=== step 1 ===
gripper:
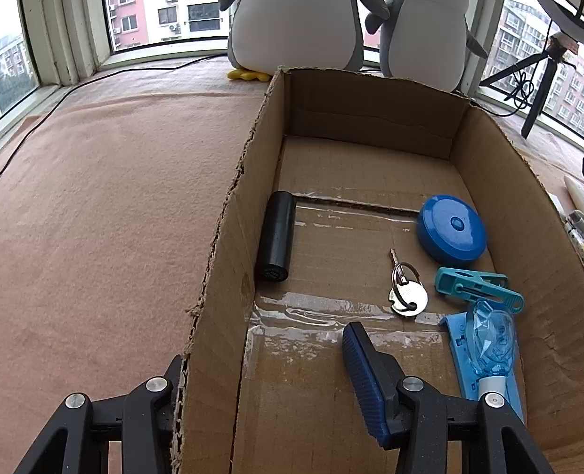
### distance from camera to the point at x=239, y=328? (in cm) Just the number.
11.0

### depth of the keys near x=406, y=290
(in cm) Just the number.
14.4

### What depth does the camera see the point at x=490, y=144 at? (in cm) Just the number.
17.7

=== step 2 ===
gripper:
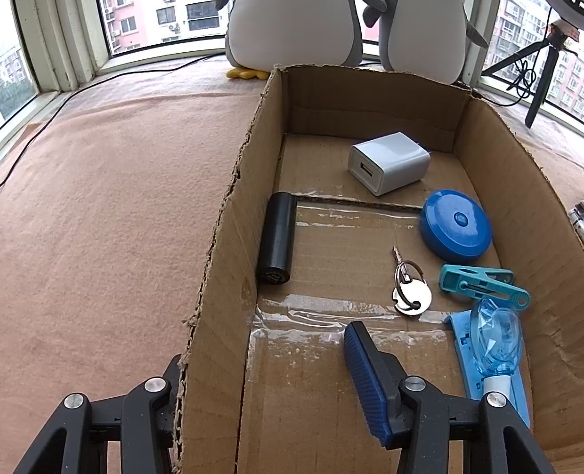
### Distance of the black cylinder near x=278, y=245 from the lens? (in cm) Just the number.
14.2

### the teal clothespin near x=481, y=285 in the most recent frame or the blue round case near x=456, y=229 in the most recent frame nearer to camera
teal clothespin

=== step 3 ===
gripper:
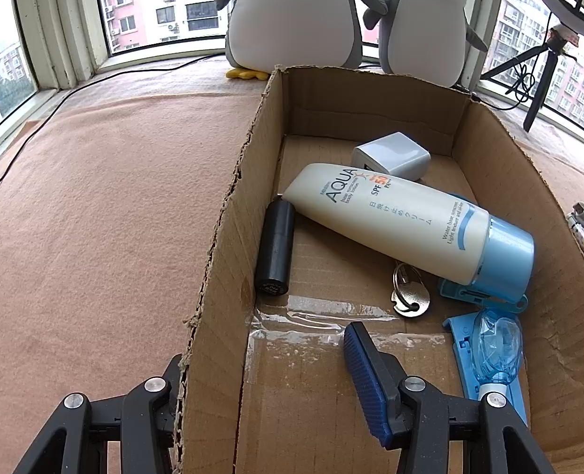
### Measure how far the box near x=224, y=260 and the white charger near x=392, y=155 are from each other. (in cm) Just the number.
13.6

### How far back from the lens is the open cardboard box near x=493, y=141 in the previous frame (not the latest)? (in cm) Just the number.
17.0

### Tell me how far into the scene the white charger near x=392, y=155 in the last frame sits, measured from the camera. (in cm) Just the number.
17.6

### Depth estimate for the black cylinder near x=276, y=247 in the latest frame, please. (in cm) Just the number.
14.2

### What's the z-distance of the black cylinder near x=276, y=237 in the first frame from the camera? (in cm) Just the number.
14.6

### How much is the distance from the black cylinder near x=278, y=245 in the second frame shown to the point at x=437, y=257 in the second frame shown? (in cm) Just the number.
9.5

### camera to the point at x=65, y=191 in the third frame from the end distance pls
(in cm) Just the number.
18.9

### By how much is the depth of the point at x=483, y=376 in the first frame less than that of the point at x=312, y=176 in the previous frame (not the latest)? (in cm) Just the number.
9.1

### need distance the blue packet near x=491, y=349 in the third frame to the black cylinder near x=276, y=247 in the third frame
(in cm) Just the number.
12.0

